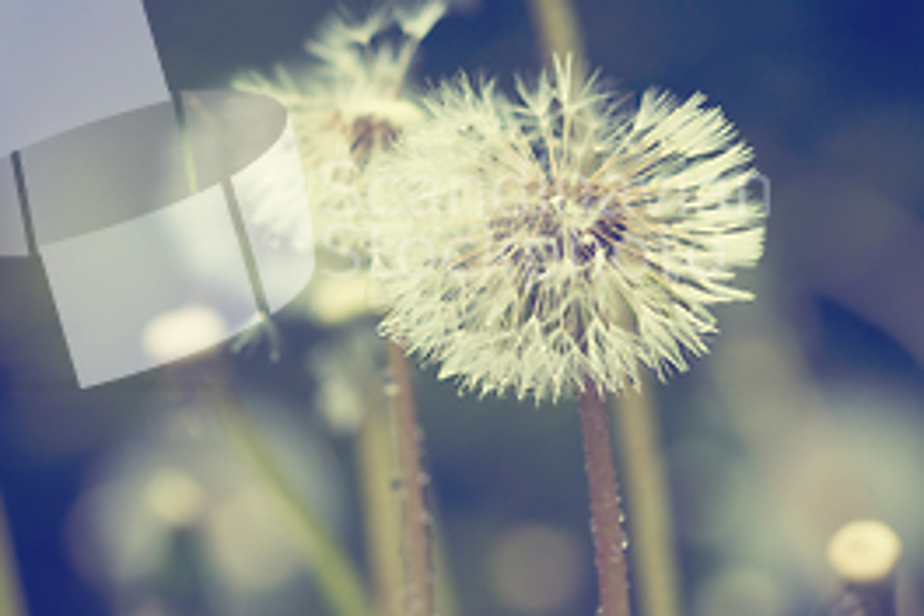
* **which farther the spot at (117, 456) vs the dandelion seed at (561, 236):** the spot at (117, 456)
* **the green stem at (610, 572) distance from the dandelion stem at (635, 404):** 0.071 m
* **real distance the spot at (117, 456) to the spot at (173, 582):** 0.074 m
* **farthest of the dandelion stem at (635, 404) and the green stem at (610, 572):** the dandelion stem
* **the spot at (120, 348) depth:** 0.211 m
